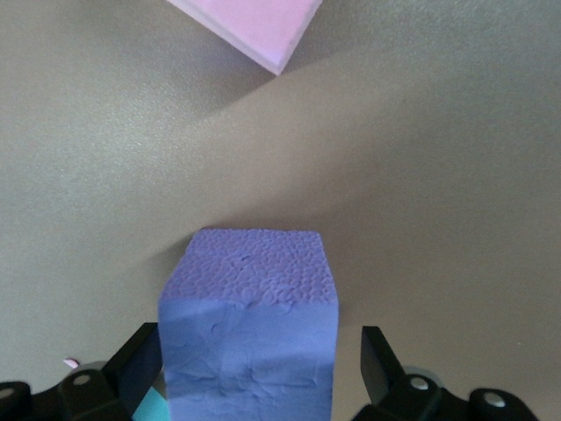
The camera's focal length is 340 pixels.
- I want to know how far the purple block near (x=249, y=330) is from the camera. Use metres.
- The purple block near (x=249, y=330) has a depth from the camera of 0.110 m.
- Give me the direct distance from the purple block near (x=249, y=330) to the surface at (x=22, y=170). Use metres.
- Between the purple block near (x=249, y=330) and the surface at (x=22, y=170), the distance is 0.126 m.
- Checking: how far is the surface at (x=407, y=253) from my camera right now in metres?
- The surface at (x=407, y=253) appears at a camera distance of 0.168 m.
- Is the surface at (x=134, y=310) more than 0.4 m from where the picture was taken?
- No.
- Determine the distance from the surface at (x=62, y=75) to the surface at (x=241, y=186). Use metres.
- Taking depth into account, the surface at (x=62, y=75) and the surface at (x=241, y=186) are 0.085 m apart.
